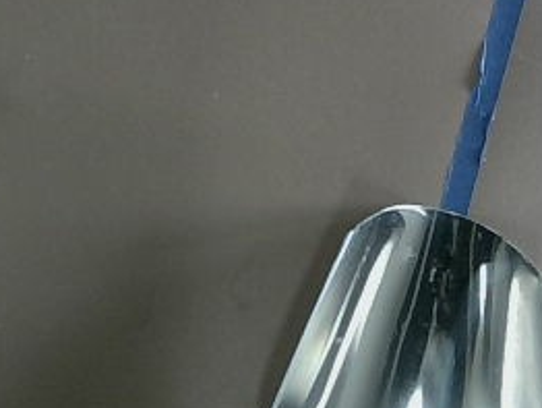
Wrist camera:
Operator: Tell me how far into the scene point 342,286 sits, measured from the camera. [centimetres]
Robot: Roughly 30.5 cm.
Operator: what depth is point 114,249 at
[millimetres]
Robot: 331 mm from the camera.
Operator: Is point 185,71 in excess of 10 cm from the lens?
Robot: yes
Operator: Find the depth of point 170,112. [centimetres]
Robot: Roughly 32.6 cm from the viewpoint.
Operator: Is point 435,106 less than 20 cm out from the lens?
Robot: no
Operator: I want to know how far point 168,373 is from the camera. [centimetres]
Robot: 33.5 cm.
